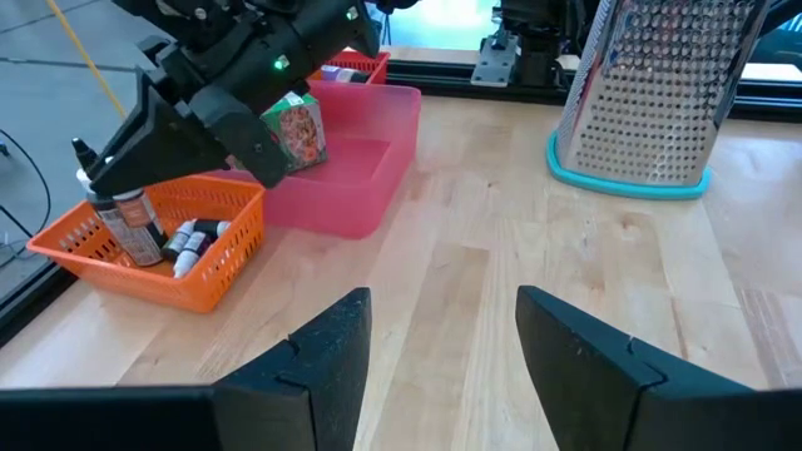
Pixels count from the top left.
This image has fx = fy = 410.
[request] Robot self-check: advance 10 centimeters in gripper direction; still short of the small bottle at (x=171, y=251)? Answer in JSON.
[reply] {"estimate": true}
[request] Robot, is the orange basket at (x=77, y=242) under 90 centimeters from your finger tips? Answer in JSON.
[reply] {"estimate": true}
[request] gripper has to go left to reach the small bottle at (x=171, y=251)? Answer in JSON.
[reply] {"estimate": true}
